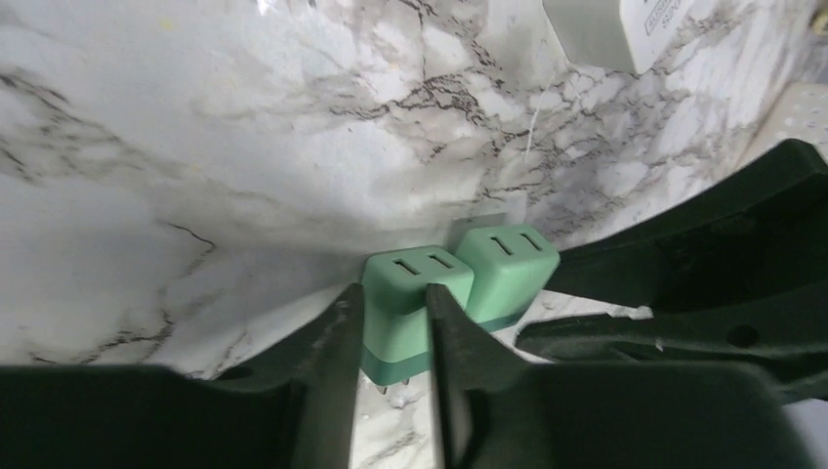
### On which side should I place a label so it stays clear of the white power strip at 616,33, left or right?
Left

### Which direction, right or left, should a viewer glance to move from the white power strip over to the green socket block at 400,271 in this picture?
Left

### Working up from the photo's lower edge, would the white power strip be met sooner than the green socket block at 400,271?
No

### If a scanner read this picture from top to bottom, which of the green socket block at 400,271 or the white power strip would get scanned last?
The green socket block

